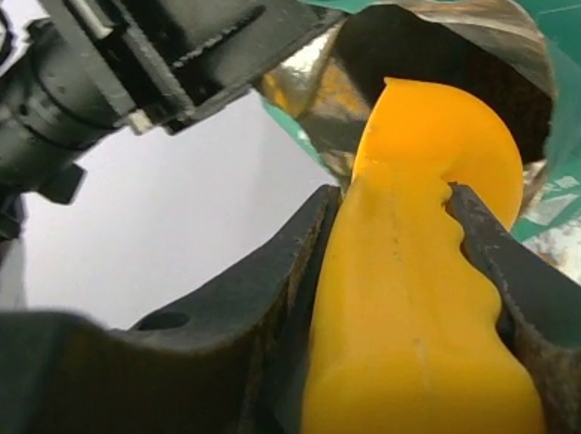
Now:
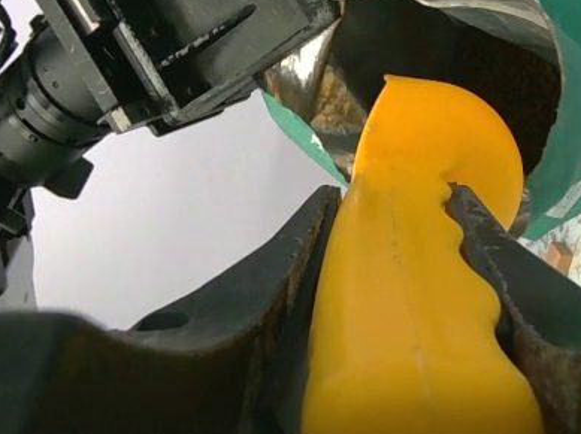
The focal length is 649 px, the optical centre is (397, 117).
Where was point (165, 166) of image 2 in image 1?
[153, 166]
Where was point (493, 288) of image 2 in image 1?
on the gripper
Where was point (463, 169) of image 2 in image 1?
moved
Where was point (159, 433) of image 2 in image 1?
on the gripper
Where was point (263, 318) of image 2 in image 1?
on the gripper
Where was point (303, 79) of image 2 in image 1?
moved
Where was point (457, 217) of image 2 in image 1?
on the gripper
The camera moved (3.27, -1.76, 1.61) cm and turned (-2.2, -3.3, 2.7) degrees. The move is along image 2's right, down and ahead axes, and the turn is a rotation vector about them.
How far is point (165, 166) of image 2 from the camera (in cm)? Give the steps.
Match in image 1: (153, 166)
Lens distortion: small
With the camera's turn undone = (153, 166) rotated by (2.2, 3.3, -2.7) degrees = (197, 151)
Shift in x = 197 - 165 = 32 px
Pixels from centre = 197 - 397 = -200 px
Depth = (focal length * move right - pixels from centre * move ahead) / shift = (649 * 3.27 - (-200) * 1.61) / 32 = (2122.23 - (-322)) / 32 = 2444.23 / 32 = 76.4 cm
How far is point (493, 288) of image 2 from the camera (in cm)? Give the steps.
Match in image 1: it moves with the camera, so can't triangulate
Estimated depth ~ 8.6 cm
